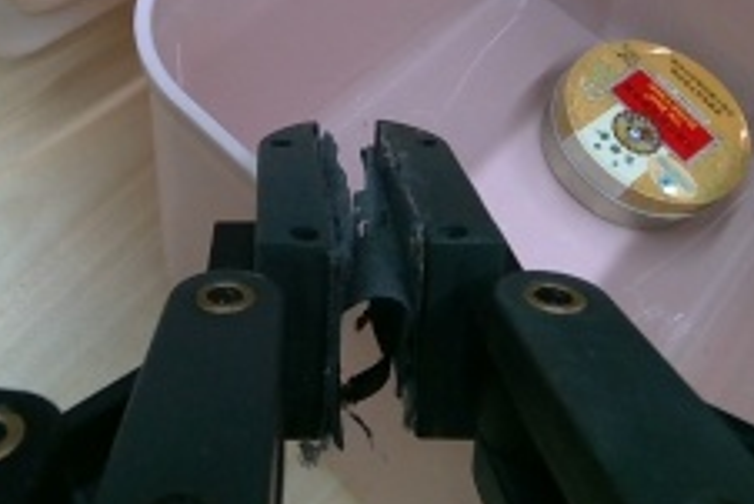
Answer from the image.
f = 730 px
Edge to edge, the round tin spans 67mm.
